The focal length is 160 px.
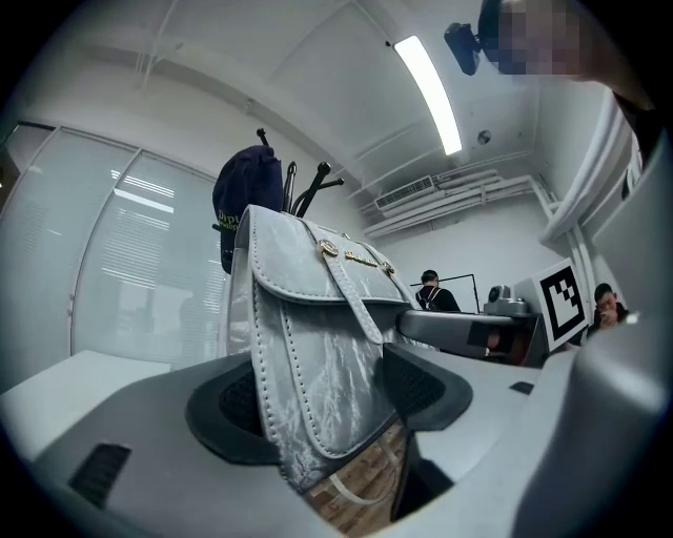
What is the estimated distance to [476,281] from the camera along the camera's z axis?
181.5 centimetres

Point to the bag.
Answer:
(306, 358)

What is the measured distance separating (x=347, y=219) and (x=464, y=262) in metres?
1.95

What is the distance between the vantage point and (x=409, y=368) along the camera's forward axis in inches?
2.51

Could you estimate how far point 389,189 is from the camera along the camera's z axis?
8.250 feet

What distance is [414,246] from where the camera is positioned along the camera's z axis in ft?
8.46

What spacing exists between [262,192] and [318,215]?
1876 mm

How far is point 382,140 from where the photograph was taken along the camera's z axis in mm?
1740

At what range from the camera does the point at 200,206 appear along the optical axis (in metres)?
1.02

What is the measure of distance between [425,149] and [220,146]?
8.226 feet

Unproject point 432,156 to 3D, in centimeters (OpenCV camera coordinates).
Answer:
(137.8, -161.6, 177.4)

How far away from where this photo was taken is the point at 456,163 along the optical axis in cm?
176.7

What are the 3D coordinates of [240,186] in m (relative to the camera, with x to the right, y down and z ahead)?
(-0.151, -0.131, 0.212)

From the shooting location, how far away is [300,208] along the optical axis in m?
0.28

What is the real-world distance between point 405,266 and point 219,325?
270.5cm

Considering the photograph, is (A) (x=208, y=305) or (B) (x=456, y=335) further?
(A) (x=208, y=305)

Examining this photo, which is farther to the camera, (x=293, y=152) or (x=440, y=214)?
(x=440, y=214)

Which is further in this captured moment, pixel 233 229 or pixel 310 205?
pixel 310 205
